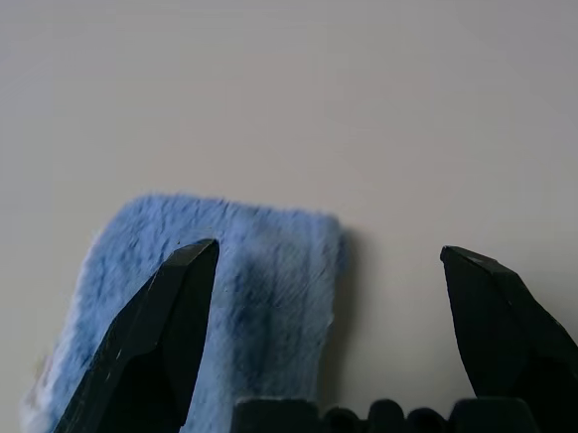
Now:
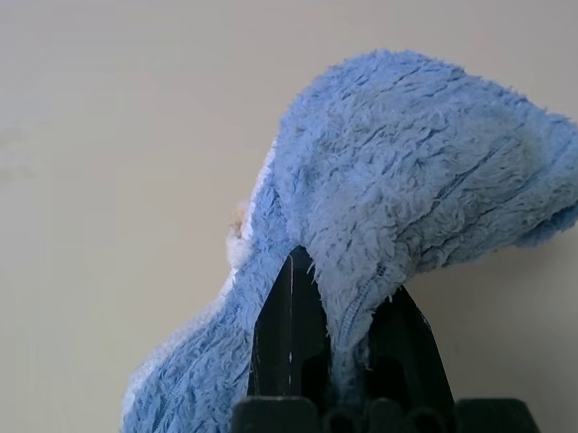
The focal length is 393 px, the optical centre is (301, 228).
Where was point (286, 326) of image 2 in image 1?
on the gripper
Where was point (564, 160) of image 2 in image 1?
moved
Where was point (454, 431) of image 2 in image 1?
on the gripper
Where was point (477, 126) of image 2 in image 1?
moved
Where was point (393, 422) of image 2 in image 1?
on the gripper
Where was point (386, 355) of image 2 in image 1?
on the gripper
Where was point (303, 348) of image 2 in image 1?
on the gripper
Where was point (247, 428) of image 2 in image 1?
on the gripper
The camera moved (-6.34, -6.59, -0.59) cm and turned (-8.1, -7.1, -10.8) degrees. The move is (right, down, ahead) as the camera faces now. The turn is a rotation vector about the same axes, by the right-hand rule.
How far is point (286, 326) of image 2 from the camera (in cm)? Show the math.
Same point in image 1: it moves with the camera, so can't triangulate
Depth by eye ~ 8.3 cm
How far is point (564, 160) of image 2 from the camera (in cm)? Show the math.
Same point in image 1: it moved, so can't triangulate
Depth by eye ~ 10.0 cm
